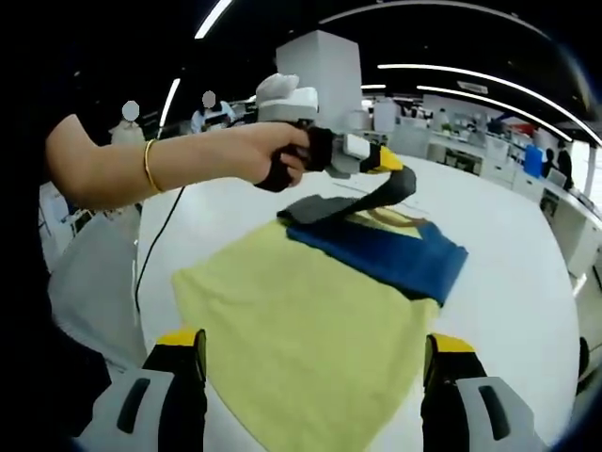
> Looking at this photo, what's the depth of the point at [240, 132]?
~15.3 cm
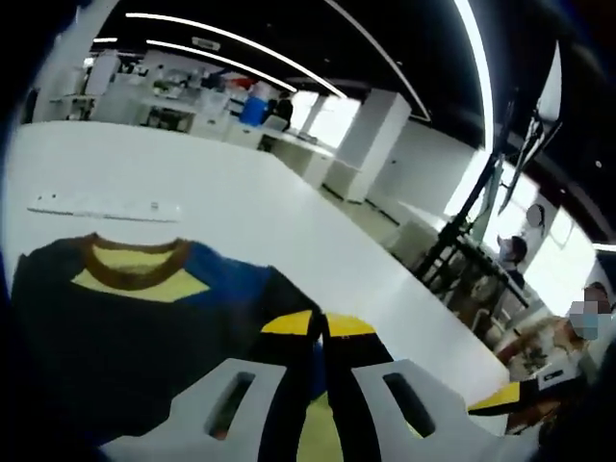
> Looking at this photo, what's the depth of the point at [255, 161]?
~67.2 cm
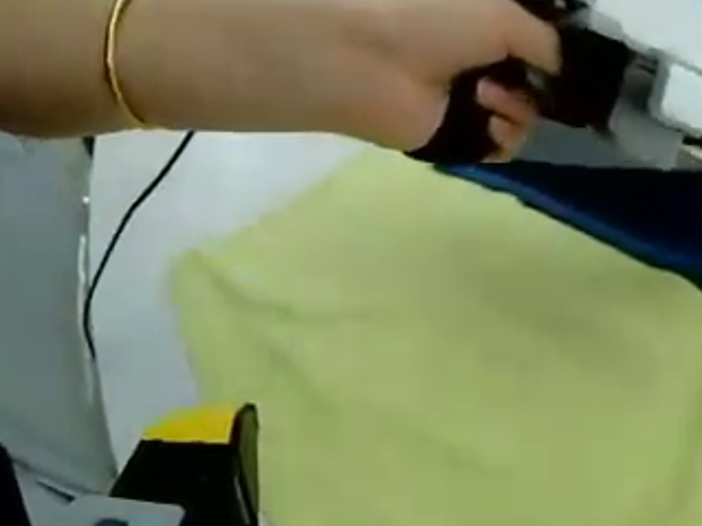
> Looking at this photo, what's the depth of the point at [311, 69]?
~14.0 cm
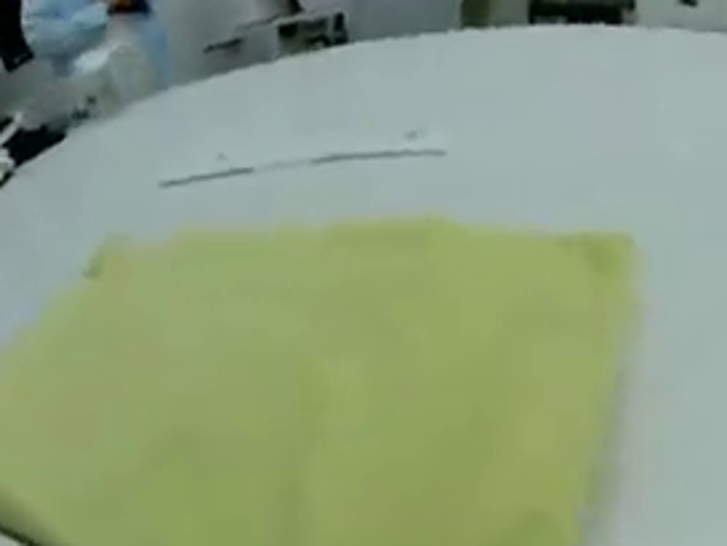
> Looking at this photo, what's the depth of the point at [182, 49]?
~267.8 cm
